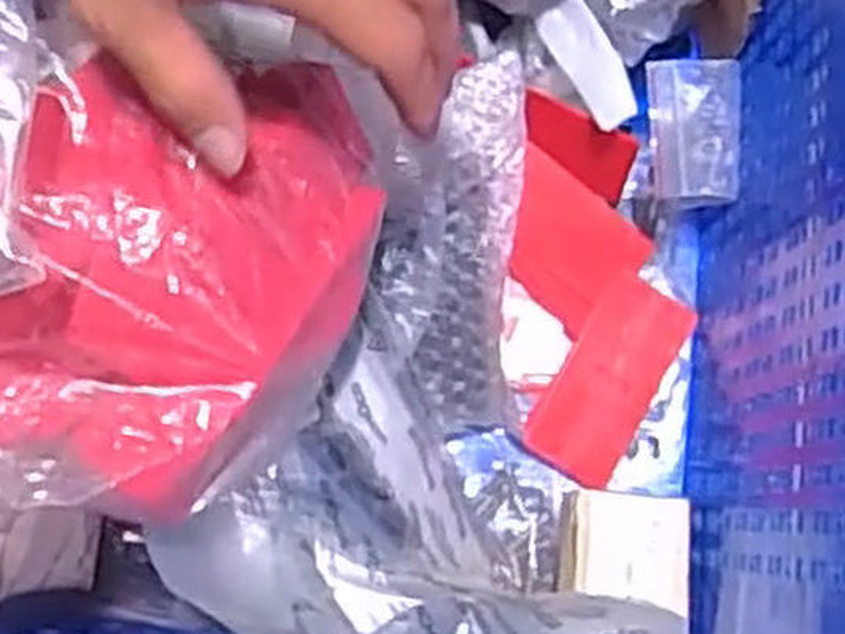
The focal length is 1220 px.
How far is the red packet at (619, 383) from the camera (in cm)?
59.9
